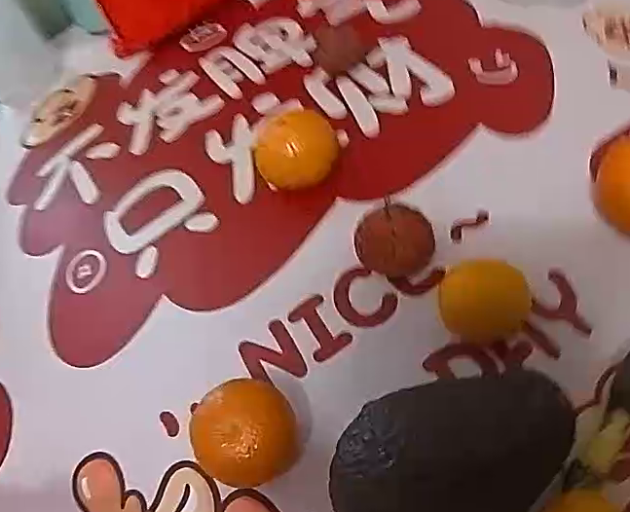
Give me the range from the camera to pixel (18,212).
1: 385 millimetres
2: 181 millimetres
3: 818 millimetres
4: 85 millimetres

1

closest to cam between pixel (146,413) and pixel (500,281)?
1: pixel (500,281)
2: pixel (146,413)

1

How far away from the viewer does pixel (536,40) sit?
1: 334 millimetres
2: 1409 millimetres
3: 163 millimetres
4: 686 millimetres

1

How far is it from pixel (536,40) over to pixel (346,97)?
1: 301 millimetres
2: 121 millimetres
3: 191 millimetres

2

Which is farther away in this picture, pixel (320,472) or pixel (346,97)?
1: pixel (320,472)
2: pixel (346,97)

2

